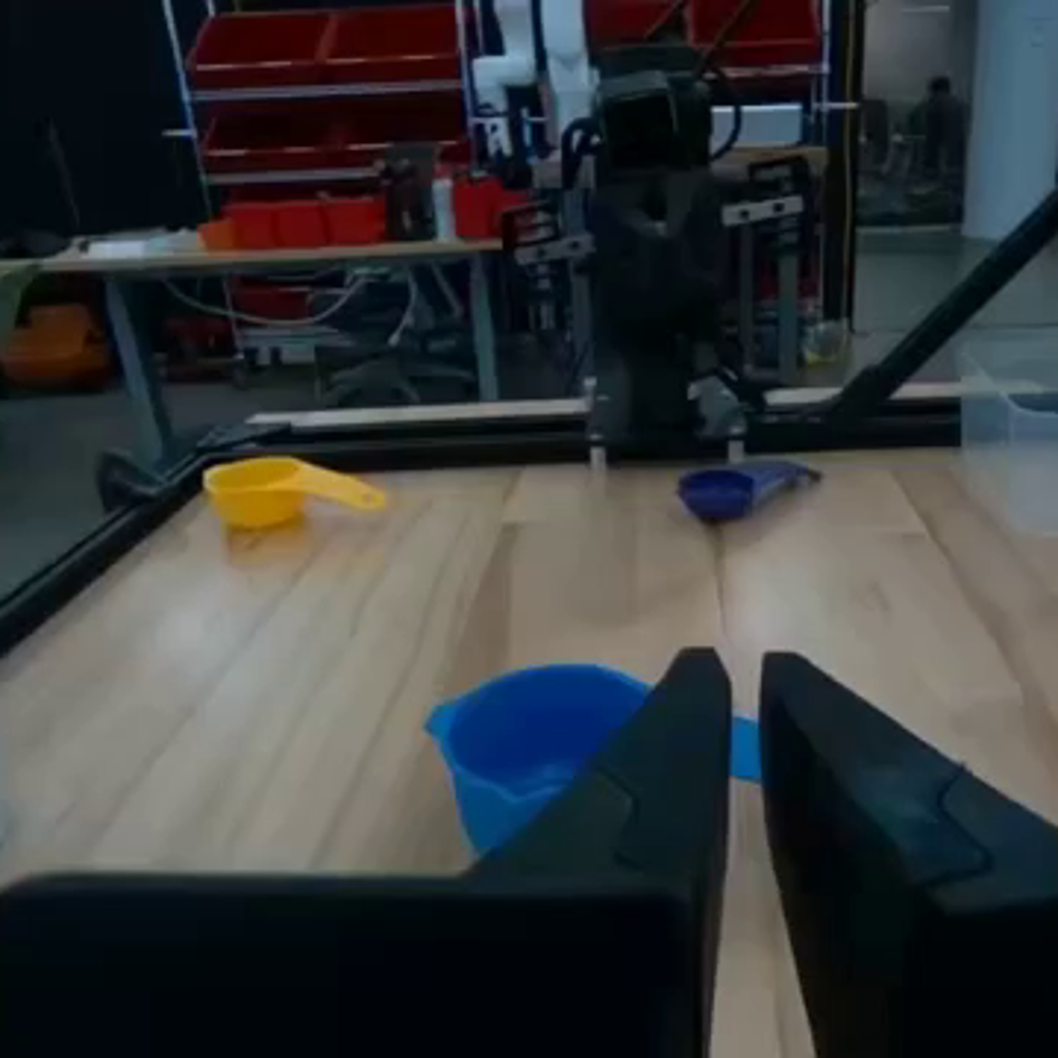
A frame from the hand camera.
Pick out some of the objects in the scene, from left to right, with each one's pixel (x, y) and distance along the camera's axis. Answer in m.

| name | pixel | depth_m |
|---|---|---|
| red storage bin | [239, 142] | 3.416 |
| red storage bin | [254, 224] | 2.650 |
| red storage bin | [260, 301] | 3.491 |
| yellow measuring cup | [263, 492] | 0.649 |
| red storage bin | [280, 48] | 3.352 |
| red storage bin | [301, 224] | 2.655 |
| red storage bin | [357, 221] | 2.674 |
| red storage bin | [368, 127] | 3.416 |
| office chair | [404, 336] | 3.416 |

